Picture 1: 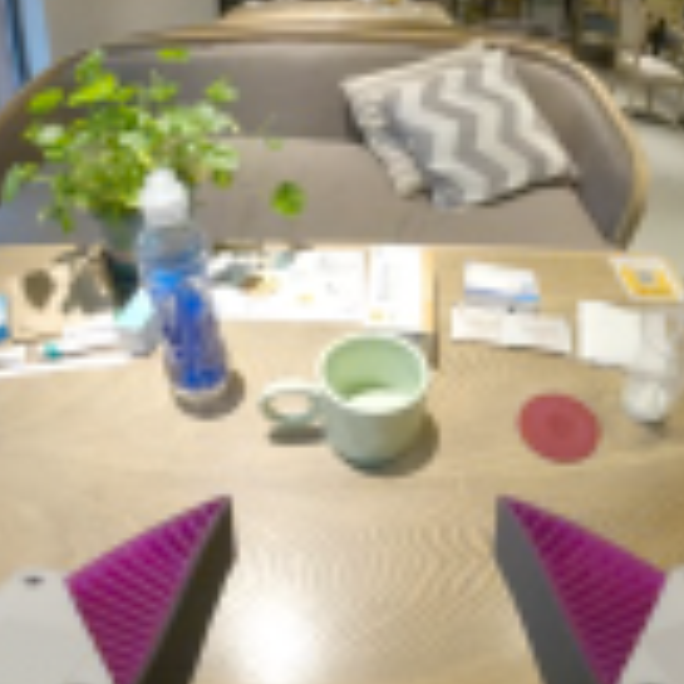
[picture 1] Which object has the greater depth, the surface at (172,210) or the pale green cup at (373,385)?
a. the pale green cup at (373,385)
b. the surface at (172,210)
a. the pale green cup at (373,385)
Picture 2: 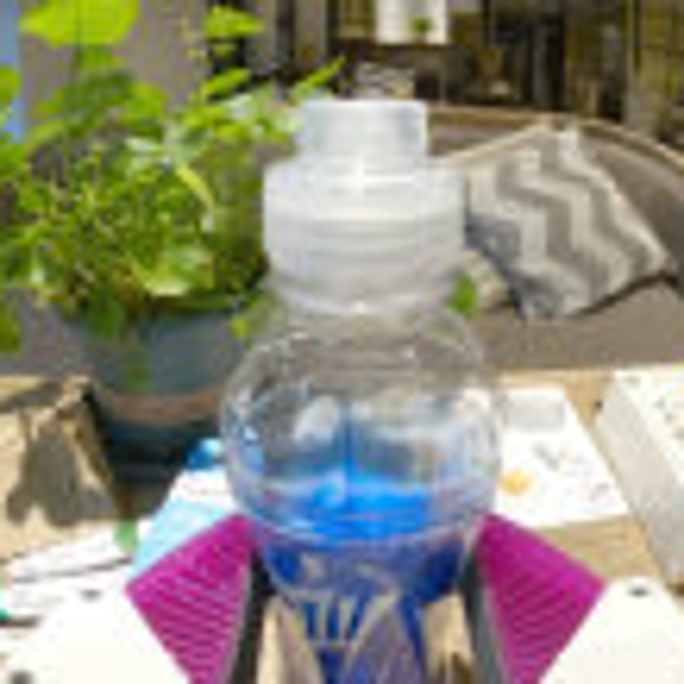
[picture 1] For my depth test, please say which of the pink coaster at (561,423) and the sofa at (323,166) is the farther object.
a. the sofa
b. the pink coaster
a. the sofa
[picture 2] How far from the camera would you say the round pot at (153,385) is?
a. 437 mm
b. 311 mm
b. 311 mm
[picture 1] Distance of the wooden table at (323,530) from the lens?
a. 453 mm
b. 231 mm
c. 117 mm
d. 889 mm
a. 453 mm
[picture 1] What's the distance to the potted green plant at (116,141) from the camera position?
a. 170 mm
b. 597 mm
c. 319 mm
b. 597 mm
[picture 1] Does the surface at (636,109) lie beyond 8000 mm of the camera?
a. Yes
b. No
b. No
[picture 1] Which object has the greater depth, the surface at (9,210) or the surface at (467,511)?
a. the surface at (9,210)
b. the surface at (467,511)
a. the surface at (9,210)
